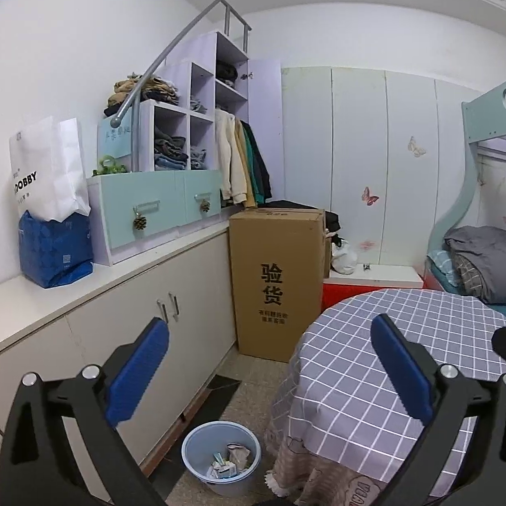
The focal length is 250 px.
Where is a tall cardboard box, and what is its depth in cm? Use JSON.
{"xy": [276, 246], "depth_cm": 116.9}
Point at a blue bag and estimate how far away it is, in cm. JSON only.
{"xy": [56, 254], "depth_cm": 52.9}
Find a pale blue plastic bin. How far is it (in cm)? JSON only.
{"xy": [210, 438], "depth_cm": 67.4}
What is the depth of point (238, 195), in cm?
134.7
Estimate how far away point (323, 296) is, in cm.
154.8
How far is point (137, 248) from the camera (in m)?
0.812
